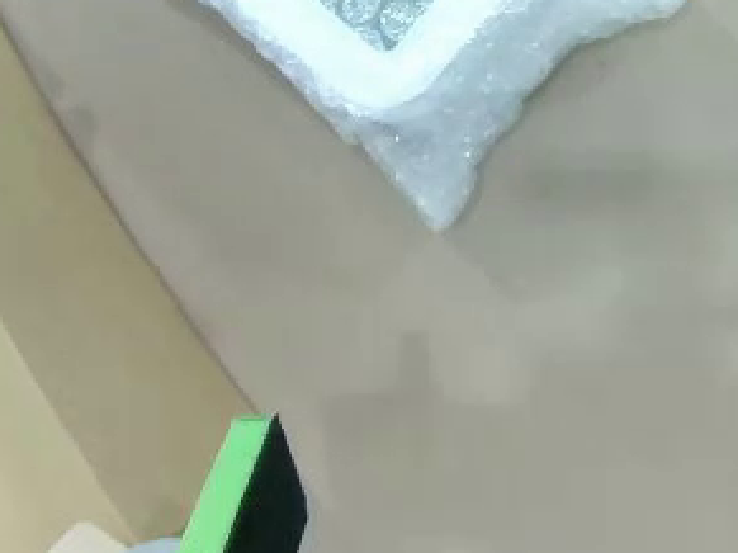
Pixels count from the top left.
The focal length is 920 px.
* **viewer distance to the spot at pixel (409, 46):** 20 centimeters.
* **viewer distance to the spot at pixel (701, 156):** 23 centimeters.
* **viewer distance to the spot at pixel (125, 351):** 24 centimeters.
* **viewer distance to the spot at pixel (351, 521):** 27 centimeters.
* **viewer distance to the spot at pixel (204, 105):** 28 centimeters.
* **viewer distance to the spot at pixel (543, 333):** 25 centimeters.
